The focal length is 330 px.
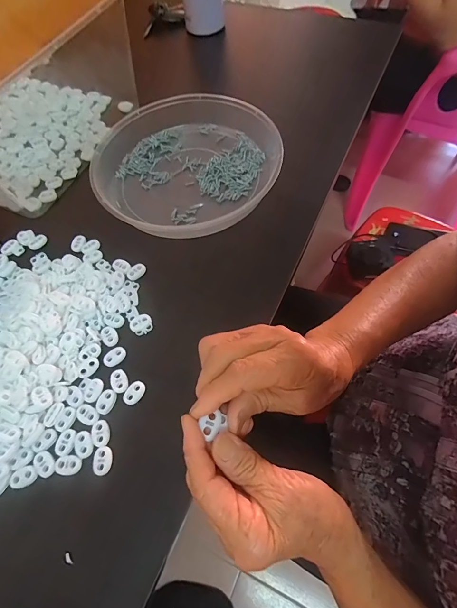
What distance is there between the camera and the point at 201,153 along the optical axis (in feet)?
1.51

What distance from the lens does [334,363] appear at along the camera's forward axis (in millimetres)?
244

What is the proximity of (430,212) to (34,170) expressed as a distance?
55.90 inches

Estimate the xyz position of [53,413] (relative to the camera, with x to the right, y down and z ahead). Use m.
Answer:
(-0.159, 0.100, 0.302)

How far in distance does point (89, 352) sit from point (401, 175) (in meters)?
1.77

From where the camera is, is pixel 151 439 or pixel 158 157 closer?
pixel 158 157

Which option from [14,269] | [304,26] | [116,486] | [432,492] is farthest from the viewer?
[304,26]

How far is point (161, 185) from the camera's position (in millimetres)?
441

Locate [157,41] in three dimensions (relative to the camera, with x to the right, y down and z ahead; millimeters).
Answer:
(-137, -508, 640)

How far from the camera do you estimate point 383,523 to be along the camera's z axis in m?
0.31

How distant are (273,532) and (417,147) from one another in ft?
5.64

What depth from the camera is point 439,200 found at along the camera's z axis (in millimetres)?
1312

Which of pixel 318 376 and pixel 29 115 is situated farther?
pixel 29 115

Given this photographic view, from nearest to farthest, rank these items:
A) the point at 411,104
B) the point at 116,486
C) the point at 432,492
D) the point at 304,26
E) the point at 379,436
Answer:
the point at 432,492
the point at 379,436
the point at 116,486
the point at 304,26
the point at 411,104

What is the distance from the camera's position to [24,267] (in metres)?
0.39

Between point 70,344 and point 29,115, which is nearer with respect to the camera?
point 70,344

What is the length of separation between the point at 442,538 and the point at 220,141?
48.9cm

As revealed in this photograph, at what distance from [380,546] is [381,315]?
223 millimetres

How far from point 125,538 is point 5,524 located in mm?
140

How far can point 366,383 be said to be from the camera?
37.4 centimetres

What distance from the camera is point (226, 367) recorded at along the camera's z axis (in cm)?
22.2

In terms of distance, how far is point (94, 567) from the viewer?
382 millimetres

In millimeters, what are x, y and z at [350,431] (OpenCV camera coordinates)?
(135, 140, 364)
